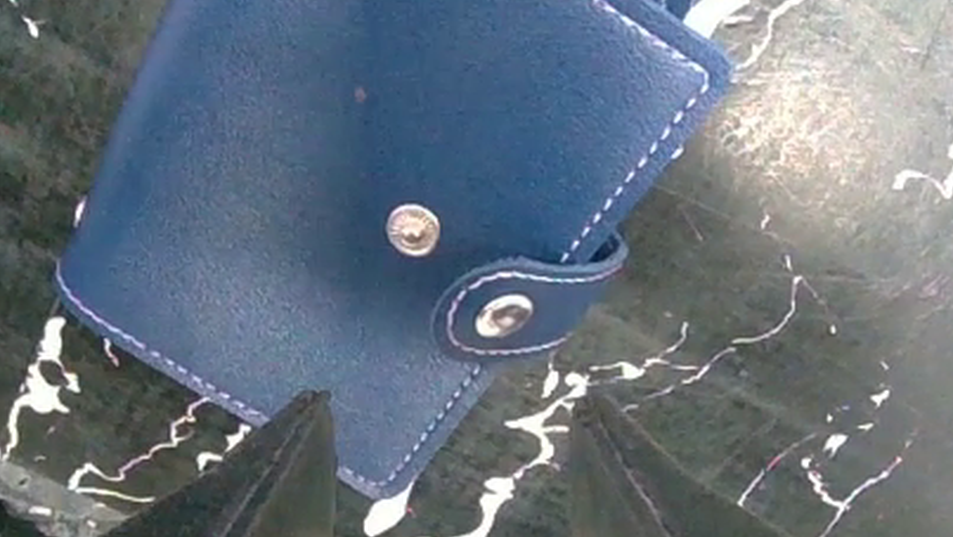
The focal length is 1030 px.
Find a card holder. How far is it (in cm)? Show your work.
Position in the image: (426, 88)
Edges: (163, 12), (609, 280)
Apparent size = sqrt((609 - 163)**2 + (280 - 12)**2) = 520 px
Physical size ~ 8.3 cm
Depth = focal length * physical size / apparent size = 1030 * 8.3 / 520 = 16.4 cm
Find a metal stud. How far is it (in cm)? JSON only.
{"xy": [412, 221], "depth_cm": 16.8}
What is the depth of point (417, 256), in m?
0.172
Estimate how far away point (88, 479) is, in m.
0.232
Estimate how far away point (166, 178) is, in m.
0.172
